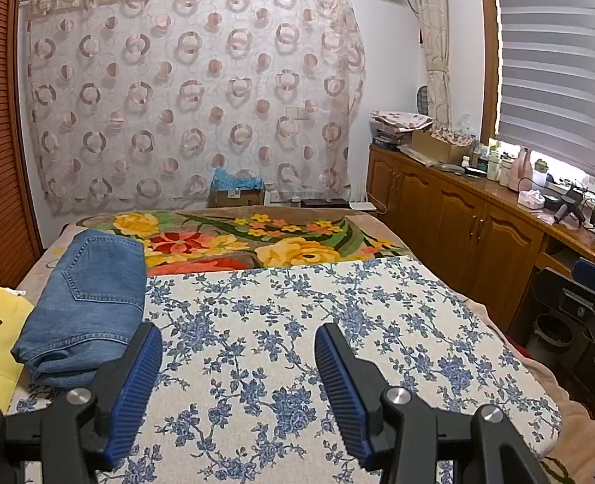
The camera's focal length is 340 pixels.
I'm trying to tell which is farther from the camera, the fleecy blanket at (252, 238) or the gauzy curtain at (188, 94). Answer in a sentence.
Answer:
For the fleecy blanket at (252, 238) versus the gauzy curtain at (188, 94), the deeper object is the gauzy curtain.
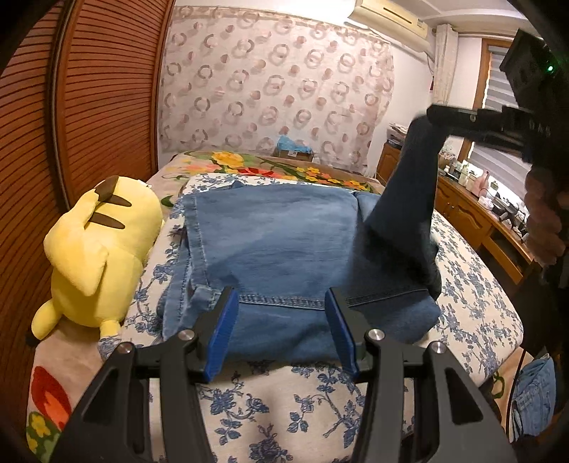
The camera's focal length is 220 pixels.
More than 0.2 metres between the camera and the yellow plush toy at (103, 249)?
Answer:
Yes.
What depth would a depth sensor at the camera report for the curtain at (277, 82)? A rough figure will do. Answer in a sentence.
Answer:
Looking through the camera, the curtain at (277, 82) is about 1.6 metres away.
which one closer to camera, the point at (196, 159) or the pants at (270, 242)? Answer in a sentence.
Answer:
Looking at the point at (196, 159) and the pants at (270, 242), the camera sits closer to the pants at (270, 242).
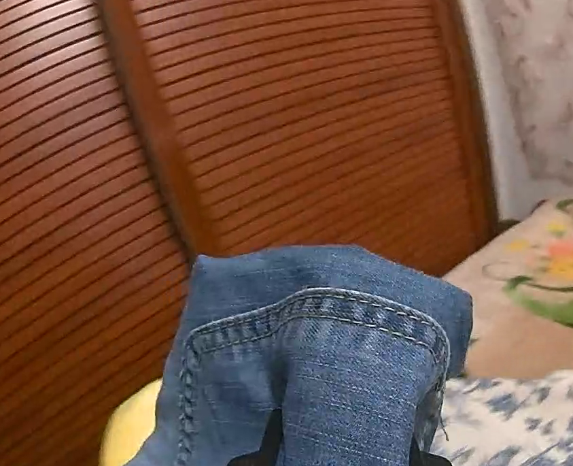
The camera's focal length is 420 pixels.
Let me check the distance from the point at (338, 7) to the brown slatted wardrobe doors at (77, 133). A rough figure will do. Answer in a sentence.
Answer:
The straight-line distance between the point at (338, 7) and the brown slatted wardrobe doors at (77, 133) is 0.5 metres.
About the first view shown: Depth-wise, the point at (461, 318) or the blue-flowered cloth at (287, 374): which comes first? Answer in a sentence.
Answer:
Of the point at (461, 318) and the blue-flowered cloth at (287, 374), the camera is closer to the blue-flowered cloth at (287, 374).
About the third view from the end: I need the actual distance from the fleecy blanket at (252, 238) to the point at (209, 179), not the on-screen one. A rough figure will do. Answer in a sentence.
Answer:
As the crow flies, the fleecy blanket at (252, 238) to the point at (209, 179) is 1.0 metres.
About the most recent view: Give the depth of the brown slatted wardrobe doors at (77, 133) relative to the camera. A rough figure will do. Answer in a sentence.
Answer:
The brown slatted wardrobe doors at (77, 133) sits 0.5 metres from the camera.
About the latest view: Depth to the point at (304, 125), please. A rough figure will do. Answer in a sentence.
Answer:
From where the picture was taken, the point at (304, 125) is about 0.7 metres away.
